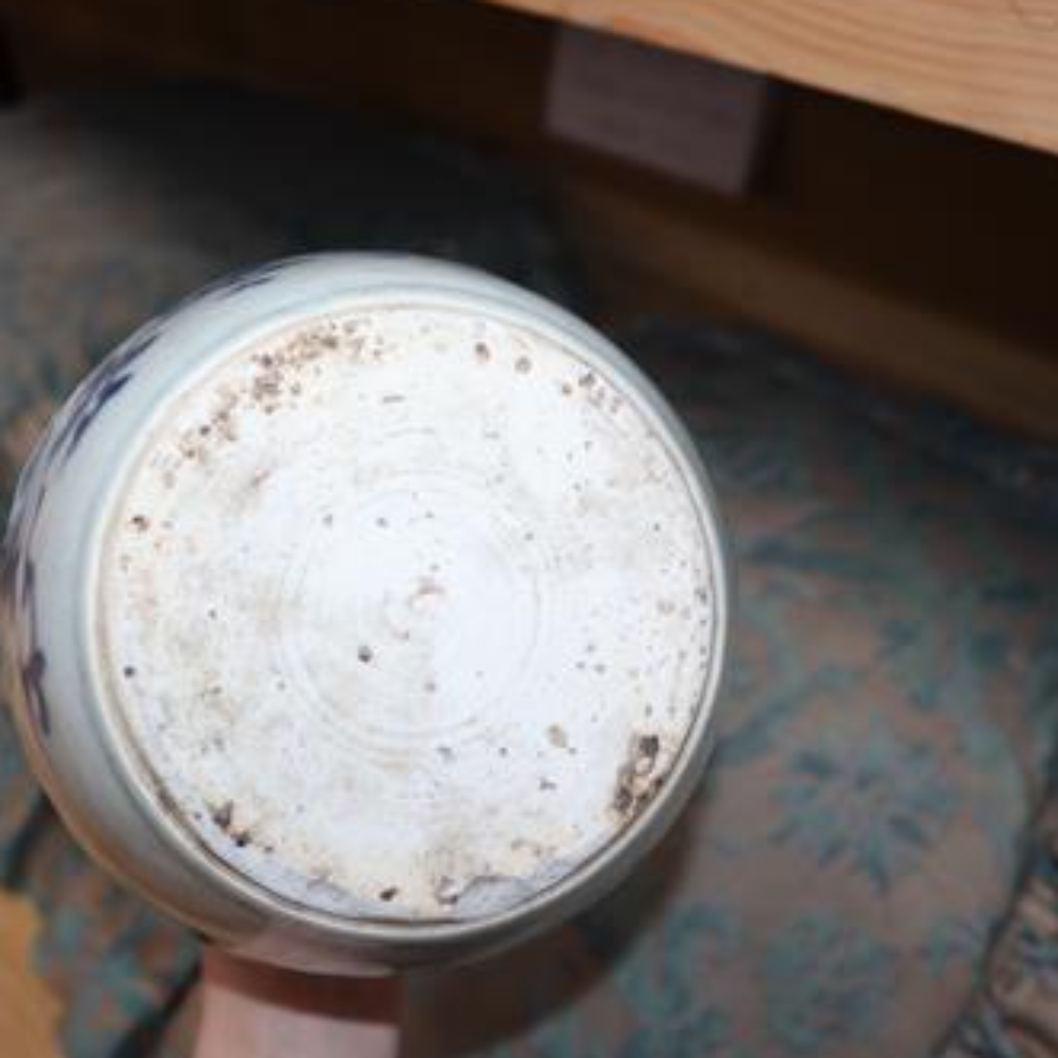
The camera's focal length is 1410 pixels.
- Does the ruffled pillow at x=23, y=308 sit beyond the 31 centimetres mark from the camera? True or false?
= true
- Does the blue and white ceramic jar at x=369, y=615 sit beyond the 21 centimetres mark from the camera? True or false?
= true
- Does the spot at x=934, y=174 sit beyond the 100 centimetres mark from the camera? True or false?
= false
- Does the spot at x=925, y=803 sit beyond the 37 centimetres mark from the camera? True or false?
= true
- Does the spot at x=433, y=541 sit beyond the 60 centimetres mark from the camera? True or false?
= false
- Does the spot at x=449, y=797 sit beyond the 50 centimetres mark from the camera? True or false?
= false
